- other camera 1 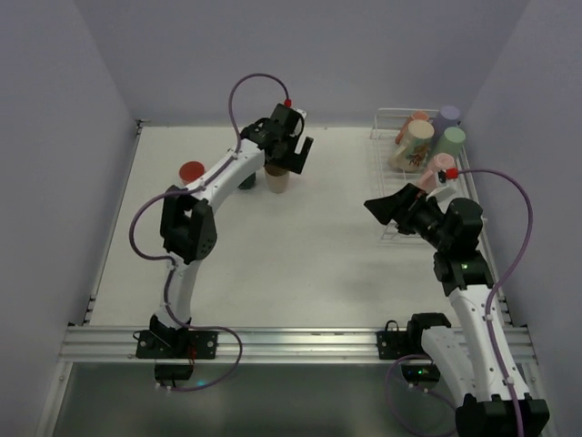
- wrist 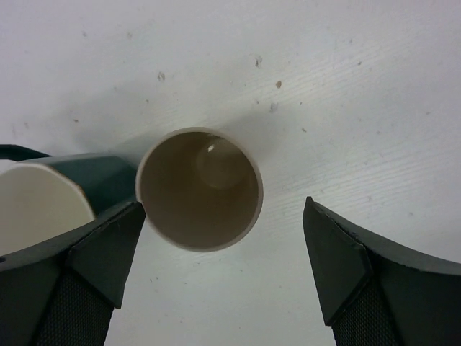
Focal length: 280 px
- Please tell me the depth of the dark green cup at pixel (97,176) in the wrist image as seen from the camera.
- 7.7 inches
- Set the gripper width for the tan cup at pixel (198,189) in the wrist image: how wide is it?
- 3.0 inches
